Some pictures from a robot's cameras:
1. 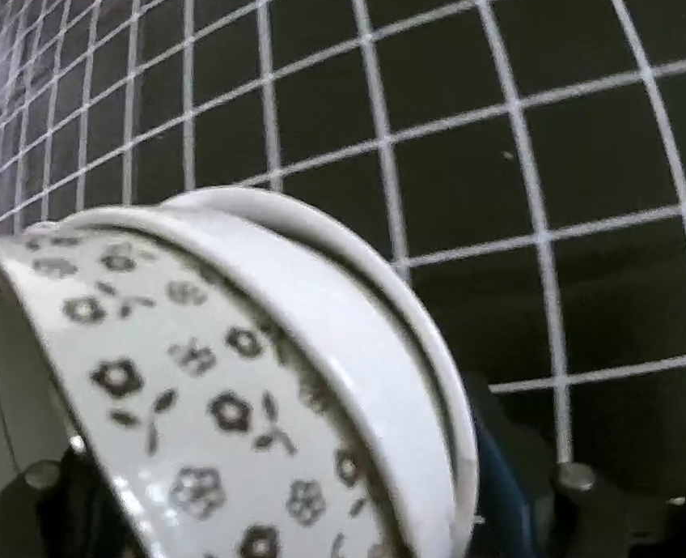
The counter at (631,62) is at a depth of 6.4 inches.
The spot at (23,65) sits 16.2 inches from the camera.
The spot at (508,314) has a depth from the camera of 7.4 inches.
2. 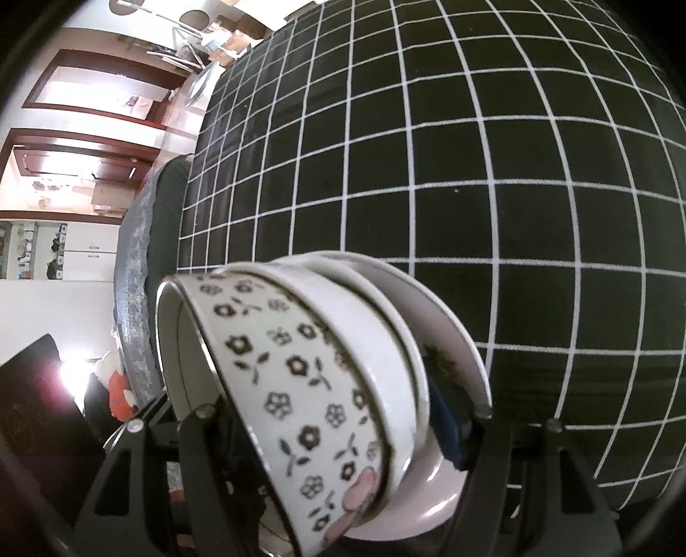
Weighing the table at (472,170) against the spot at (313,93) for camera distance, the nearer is the table at (472,170).
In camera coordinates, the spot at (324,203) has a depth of 8.7 inches.
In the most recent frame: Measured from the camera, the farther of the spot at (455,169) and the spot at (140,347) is the spot at (140,347).
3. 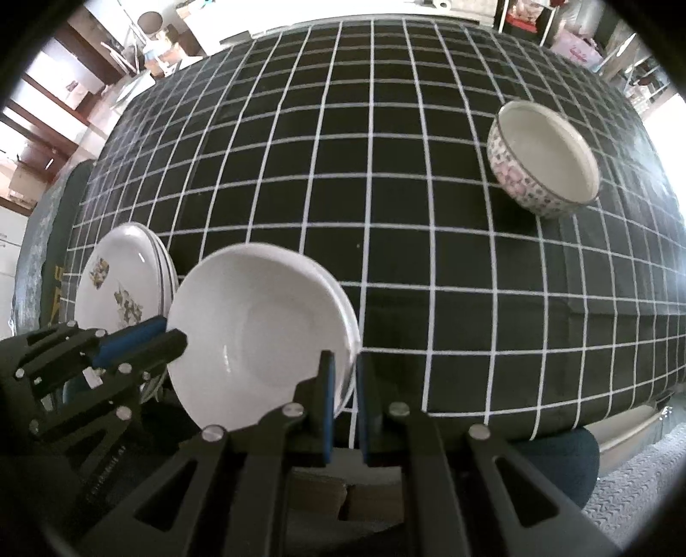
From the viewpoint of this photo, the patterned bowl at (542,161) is 6.0 inches away.
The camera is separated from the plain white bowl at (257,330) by 6.4 inches.
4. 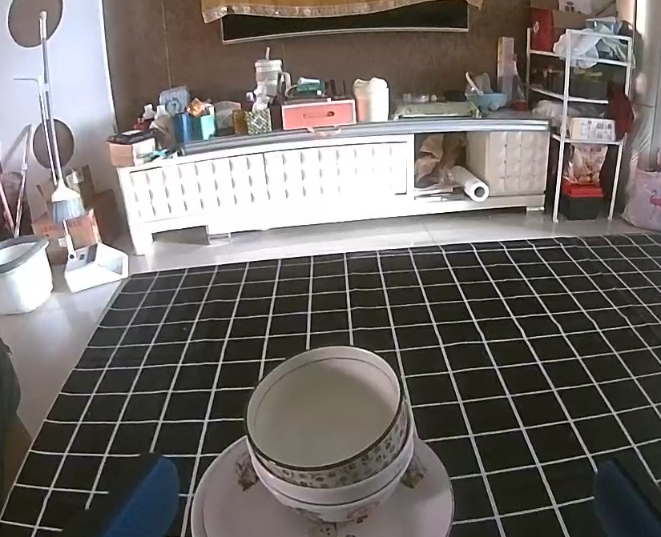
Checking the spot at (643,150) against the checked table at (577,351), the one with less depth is the checked table at (577,351).
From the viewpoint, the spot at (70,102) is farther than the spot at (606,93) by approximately 10.3 inches.
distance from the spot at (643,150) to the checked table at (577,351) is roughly 71.3 inches
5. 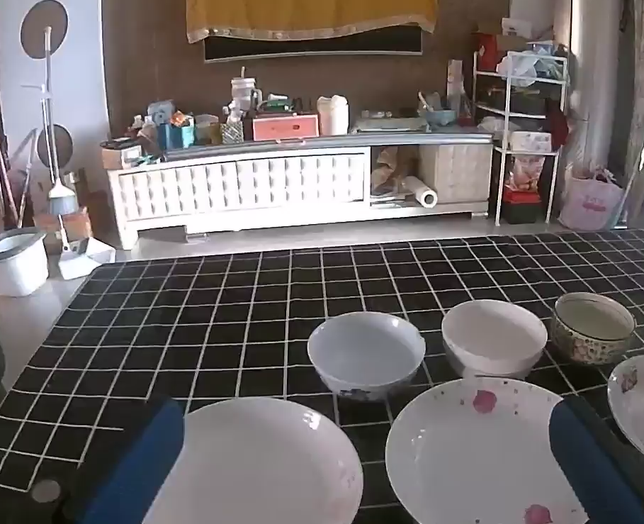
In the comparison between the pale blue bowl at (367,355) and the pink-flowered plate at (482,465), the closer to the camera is the pink-flowered plate.
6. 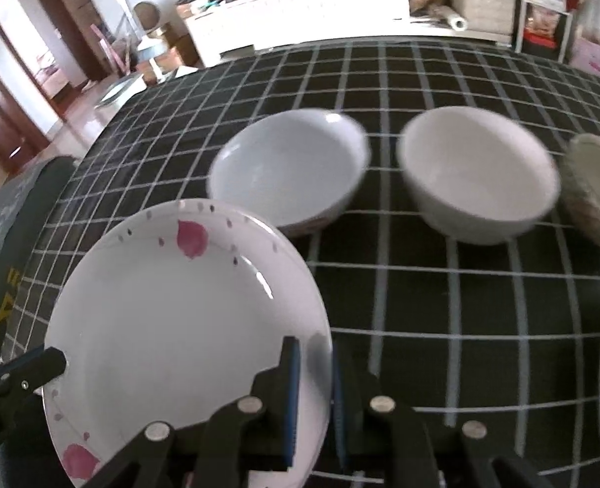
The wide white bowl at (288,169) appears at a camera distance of 9.7 inches.
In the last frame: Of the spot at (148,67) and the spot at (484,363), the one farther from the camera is the spot at (148,67).
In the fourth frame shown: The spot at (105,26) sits 73.3 inches from the camera.
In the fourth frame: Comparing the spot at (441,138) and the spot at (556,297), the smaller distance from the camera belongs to the spot at (556,297).
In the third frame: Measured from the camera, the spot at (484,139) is 7.9 inches away.
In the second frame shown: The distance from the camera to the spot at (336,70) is 8.3 inches.
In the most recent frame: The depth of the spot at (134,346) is 6.3 inches.
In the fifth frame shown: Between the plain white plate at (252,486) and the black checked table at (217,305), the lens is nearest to the plain white plate.
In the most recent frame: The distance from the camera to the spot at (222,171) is 8.9 inches.
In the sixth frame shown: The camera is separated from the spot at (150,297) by 6.7 inches.
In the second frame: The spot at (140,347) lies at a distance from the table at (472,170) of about 31.1 inches.
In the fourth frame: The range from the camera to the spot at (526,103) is 79.7 inches.
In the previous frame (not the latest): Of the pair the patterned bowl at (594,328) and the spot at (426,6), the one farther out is the spot at (426,6).
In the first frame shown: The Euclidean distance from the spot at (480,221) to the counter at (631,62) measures 3.7 inches.
